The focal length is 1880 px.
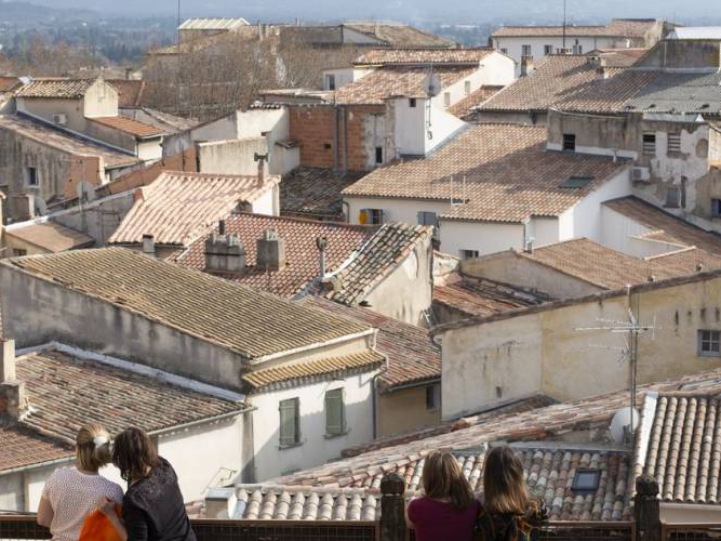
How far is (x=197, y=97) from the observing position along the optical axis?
75.1m

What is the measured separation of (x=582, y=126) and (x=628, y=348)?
20793mm

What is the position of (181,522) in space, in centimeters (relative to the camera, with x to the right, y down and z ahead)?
(-87, 122, 916)

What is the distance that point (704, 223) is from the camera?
39.5 m

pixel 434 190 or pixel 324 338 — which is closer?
pixel 324 338

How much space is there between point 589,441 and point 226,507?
13.0ft

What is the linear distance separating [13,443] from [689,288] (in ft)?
26.2

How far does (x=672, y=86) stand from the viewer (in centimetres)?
4840

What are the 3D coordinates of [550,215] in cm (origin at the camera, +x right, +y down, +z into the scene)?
(384, -110, 3791)

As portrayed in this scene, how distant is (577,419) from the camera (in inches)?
729

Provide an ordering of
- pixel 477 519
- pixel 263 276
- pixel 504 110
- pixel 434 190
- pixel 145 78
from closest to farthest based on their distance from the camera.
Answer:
pixel 477 519 → pixel 263 276 → pixel 434 190 → pixel 504 110 → pixel 145 78

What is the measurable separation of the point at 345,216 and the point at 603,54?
25.9 meters

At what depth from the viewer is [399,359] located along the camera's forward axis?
25651 millimetres

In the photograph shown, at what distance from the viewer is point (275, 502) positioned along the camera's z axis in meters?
16.2

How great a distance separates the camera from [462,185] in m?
41.1

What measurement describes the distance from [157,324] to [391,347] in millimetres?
4422

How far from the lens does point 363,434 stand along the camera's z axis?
24.3m

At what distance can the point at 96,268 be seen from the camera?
81.6 ft

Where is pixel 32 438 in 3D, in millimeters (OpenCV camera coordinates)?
(-3549, 1822, 20440)

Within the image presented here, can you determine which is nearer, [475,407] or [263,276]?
[475,407]

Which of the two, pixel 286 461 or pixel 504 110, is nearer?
pixel 286 461

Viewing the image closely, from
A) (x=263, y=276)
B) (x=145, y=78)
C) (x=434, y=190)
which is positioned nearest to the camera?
(x=263, y=276)

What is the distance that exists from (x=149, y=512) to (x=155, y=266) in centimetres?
1698
